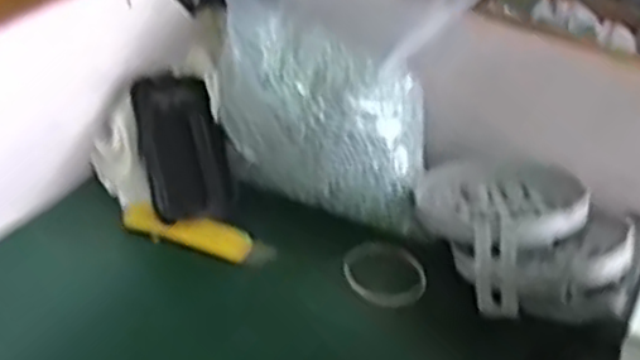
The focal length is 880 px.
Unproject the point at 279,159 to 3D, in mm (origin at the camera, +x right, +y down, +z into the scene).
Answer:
(-26, -13, 566)

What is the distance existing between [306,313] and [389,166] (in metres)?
0.11

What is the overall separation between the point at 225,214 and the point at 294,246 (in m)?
0.05

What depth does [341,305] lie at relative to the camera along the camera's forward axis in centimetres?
53.3

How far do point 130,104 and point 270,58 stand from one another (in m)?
0.10

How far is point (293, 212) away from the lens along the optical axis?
1.899 ft

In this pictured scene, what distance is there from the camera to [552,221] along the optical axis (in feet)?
1.68

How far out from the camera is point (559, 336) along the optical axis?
49.1 cm

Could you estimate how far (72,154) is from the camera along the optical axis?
1.872ft

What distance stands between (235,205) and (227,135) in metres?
0.05

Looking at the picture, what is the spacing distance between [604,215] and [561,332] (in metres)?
0.09

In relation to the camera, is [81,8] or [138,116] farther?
[138,116]

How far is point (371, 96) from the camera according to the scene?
0.55m

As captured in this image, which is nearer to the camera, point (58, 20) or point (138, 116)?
point (58, 20)

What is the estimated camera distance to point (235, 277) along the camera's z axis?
0.55 meters

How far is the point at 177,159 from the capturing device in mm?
586

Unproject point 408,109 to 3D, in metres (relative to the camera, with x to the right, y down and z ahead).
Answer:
(0.056, -0.045, 0.562)

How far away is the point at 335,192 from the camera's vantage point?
57.0 cm

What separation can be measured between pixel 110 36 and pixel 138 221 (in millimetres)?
120

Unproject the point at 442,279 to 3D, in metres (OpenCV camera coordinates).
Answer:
(0.076, 0.062, 0.547)
